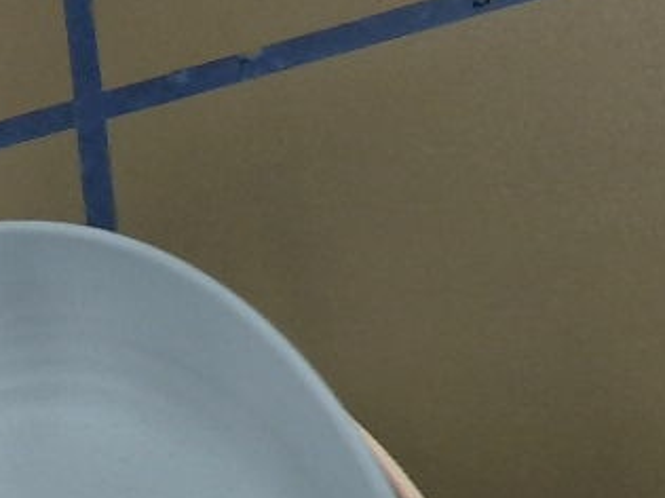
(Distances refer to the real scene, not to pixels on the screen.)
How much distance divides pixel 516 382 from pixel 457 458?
25mm

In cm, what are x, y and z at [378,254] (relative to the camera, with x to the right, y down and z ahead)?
(1.3, 0.2, 27.6)

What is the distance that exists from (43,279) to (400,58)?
13.2cm

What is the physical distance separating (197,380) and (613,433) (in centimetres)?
10.8

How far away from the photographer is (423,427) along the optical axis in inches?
10.12

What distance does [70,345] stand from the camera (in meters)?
0.216

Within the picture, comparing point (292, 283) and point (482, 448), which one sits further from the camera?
point (292, 283)

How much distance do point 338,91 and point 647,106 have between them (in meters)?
0.090

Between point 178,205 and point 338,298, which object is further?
point 178,205

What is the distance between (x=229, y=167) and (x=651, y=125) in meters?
0.123

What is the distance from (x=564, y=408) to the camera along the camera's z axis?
250 millimetres

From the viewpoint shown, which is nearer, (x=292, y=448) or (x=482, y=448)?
(x=292, y=448)

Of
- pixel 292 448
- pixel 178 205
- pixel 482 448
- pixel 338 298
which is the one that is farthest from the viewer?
pixel 178 205

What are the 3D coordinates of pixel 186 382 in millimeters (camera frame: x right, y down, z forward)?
(-31, 29, 210)

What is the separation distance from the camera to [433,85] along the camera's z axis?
288 mm

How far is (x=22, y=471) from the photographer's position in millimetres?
215

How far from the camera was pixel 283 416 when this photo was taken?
20.1cm

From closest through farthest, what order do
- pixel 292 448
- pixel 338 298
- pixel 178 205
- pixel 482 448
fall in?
pixel 292 448 < pixel 482 448 < pixel 338 298 < pixel 178 205

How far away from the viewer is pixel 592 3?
11.17 inches

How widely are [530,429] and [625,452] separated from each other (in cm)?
2.4

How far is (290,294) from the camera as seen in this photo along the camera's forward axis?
278mm

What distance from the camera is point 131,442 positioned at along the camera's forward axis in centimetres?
21.0

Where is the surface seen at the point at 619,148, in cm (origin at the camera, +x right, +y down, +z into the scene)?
(7.9, -2.8, 26.8)
